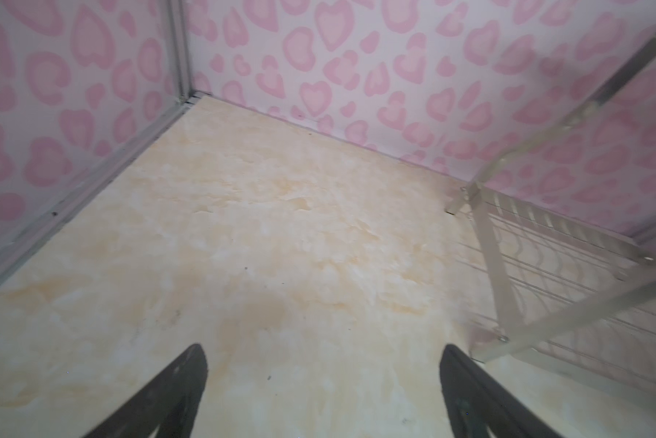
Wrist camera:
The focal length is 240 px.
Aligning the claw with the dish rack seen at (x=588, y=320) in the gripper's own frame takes 24 centimeters to the right and 9 centimeters down.
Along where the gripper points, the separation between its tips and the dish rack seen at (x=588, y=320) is 10 centimeters.
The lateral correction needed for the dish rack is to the right.
